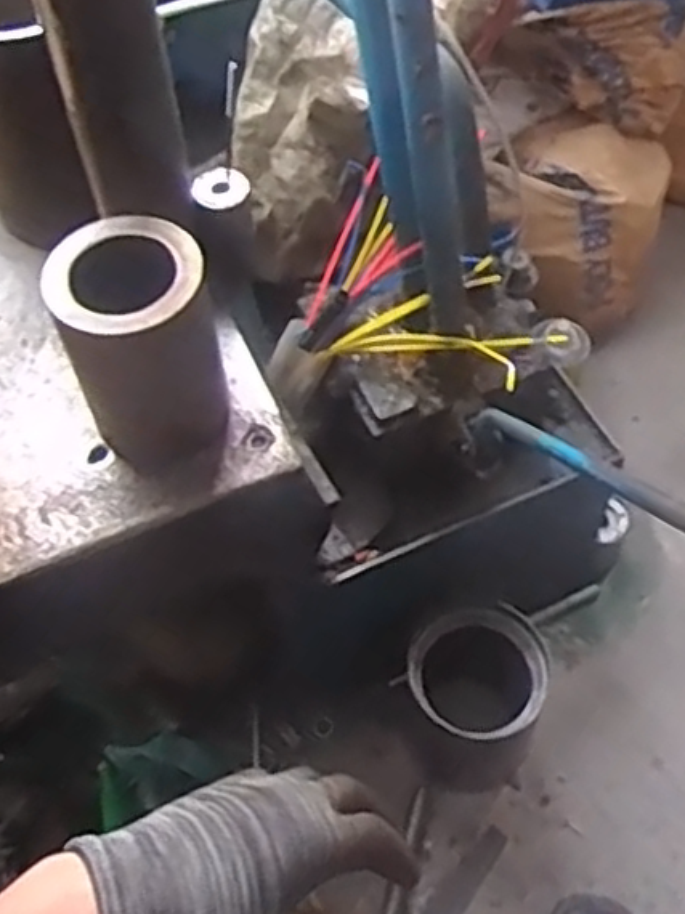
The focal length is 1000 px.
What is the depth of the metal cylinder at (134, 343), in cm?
61.7
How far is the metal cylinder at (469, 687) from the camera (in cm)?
91.8
